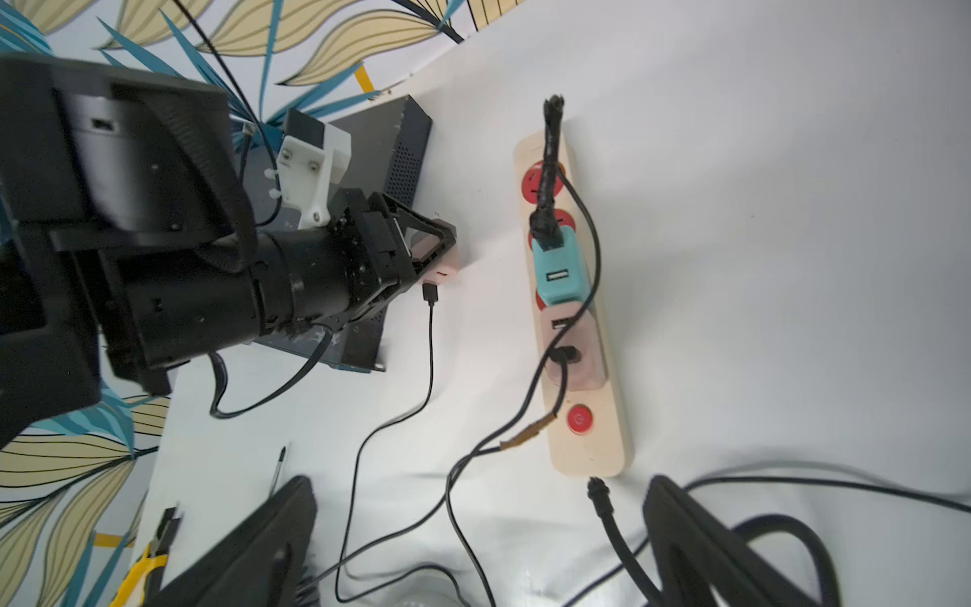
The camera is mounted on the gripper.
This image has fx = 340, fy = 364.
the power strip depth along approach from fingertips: 93 mm
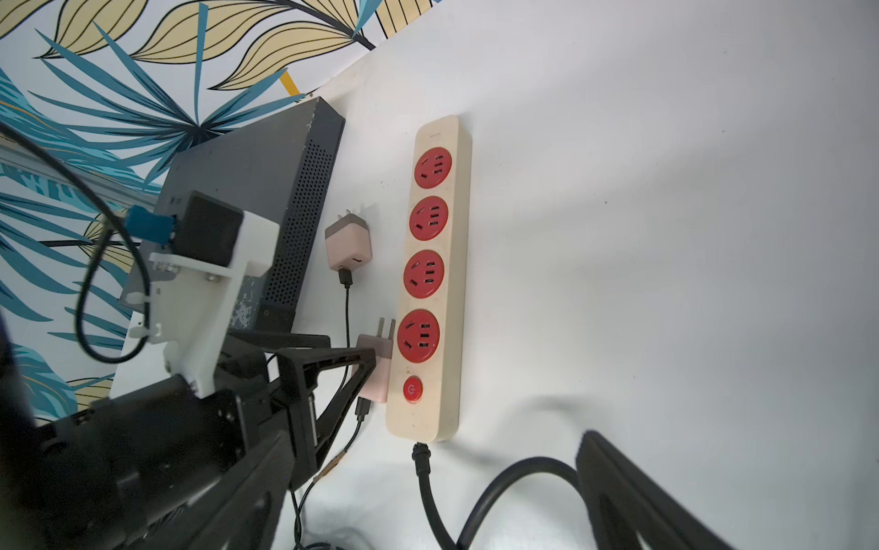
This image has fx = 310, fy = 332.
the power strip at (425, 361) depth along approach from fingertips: 109 mm
